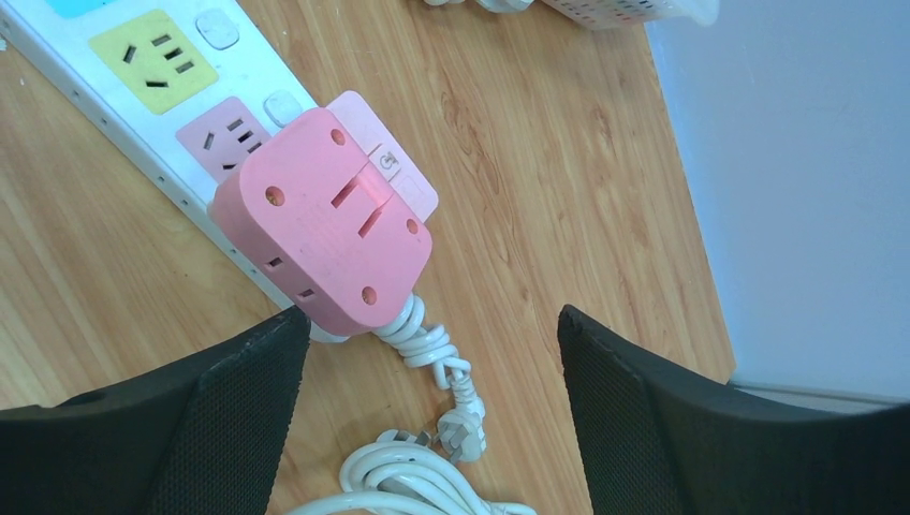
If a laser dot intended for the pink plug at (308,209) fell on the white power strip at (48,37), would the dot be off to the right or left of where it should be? left
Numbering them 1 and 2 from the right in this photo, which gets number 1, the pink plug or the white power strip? the pink plug
